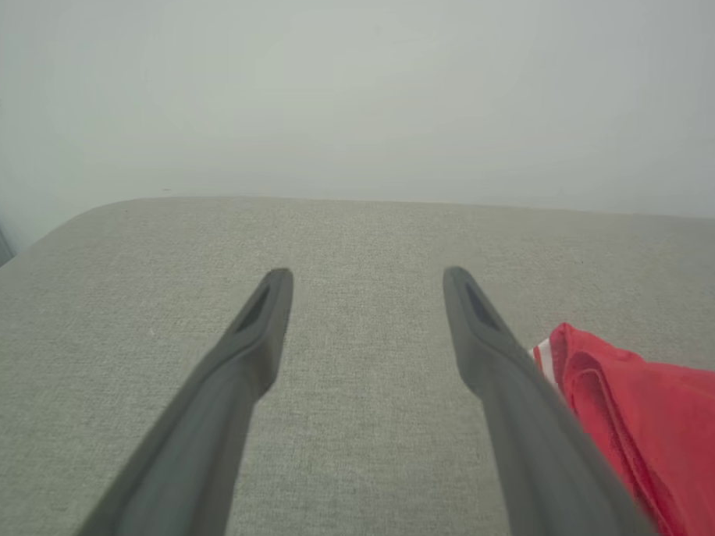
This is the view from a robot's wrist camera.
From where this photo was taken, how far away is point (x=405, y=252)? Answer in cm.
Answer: I'd say 36.2 centimetres.
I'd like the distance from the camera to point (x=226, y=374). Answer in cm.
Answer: Point (x=226, y=374) sits about 7.4 centimetres away.
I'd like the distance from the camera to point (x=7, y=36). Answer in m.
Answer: Somewhere near 0.537 metres.
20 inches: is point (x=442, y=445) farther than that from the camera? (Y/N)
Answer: N
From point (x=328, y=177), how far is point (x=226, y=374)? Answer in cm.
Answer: The distance is about 58.5 centimetres.
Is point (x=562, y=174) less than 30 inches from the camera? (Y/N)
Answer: Y
